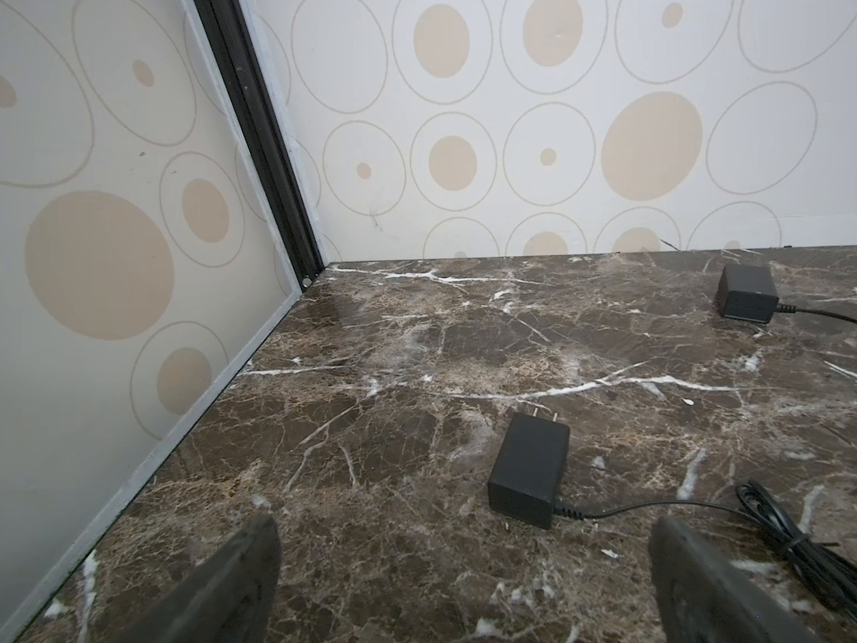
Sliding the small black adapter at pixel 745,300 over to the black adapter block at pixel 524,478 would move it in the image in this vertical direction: down.
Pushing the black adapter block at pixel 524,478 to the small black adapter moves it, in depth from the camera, farther
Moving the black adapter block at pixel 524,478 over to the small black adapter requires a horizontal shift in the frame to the right.
